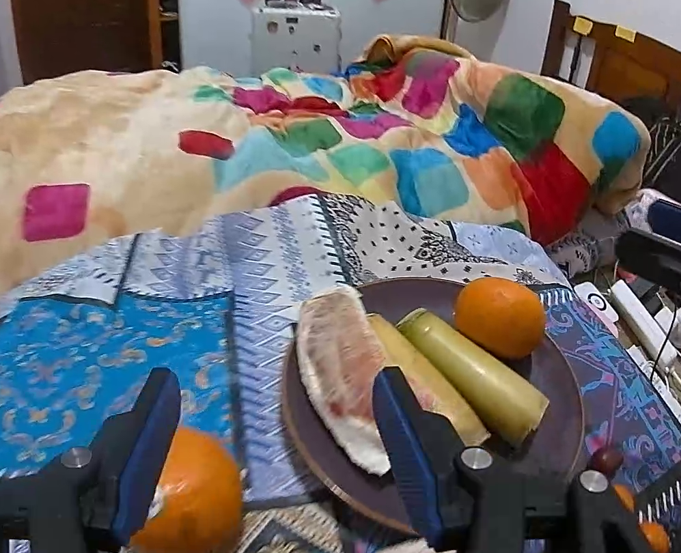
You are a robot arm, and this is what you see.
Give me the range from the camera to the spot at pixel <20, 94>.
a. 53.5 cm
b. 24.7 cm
a
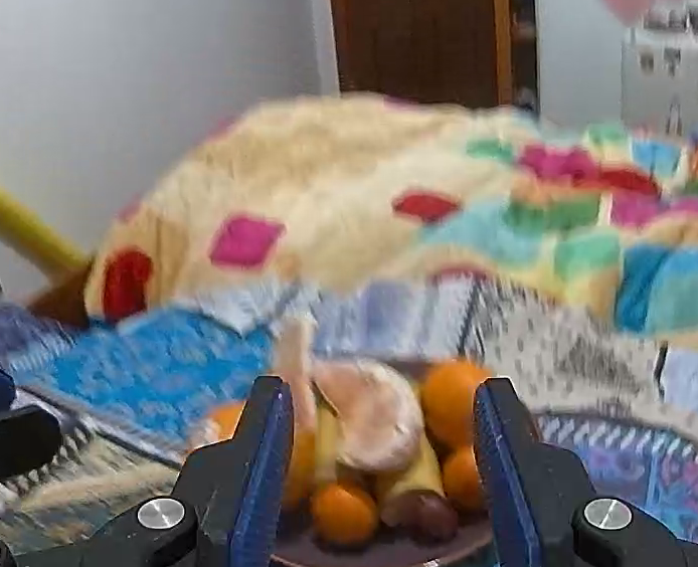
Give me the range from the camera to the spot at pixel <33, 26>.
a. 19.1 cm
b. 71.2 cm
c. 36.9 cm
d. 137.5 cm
d
